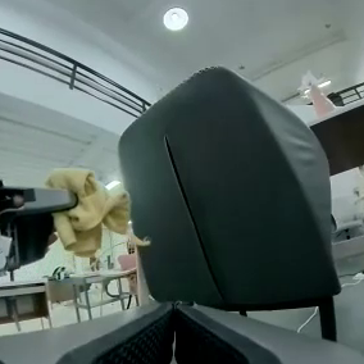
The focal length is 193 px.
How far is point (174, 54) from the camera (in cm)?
479.4
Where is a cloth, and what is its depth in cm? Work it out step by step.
Pixel: (87, 209)
Opposite edges: (54, 217), (130, 203)
Apparent span = sqrt((130 - 54)**2 + (217 - 203)**2) = 77 px
True span ~ 11.6 cm
Distance from the camera = focal length * true span / apparent span = 193 * 11.6 / 77 = 29.1 cm
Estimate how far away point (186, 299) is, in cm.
36.6
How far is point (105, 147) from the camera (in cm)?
318.1
